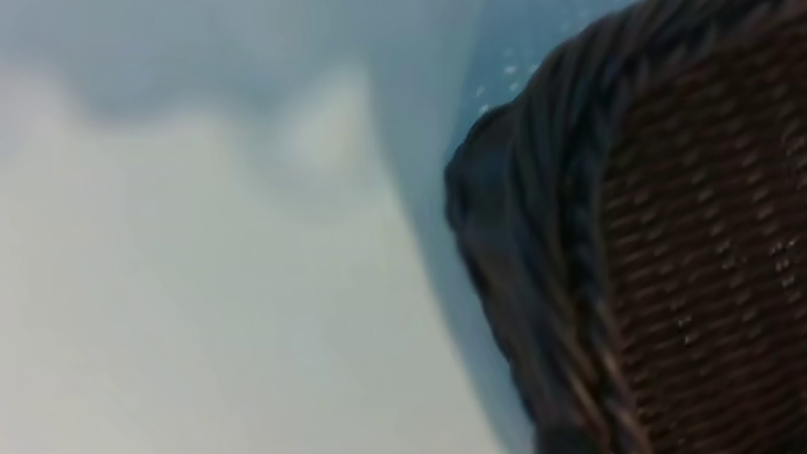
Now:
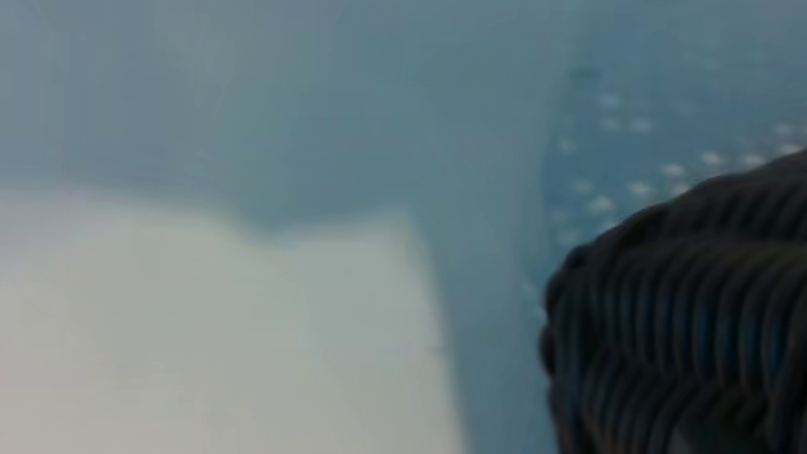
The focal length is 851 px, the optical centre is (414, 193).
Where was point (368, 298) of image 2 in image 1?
[370, 156]
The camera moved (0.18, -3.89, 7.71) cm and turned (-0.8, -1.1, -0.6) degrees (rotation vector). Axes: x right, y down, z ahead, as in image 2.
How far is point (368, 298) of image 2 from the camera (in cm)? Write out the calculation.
In image 1: (370, 156)
Lens distortion: small
With the camera's turn undone = (370, 156) rotated by (0.8, 1.1, 0.6) degrees = (387, 144)
Disparity in y = 144 - 298 = -154 px
Pixels from centre = 144 - 193 = -49 px
Depth = (focal length * move down - pixels from centre * move ahead) / disparity = (851 * (-3.89) - (-49) * 7.71) / (-154) = (-3310.39 - (-377.79)) / (-154) = -2932.6 / (-154) = 19.0 cm
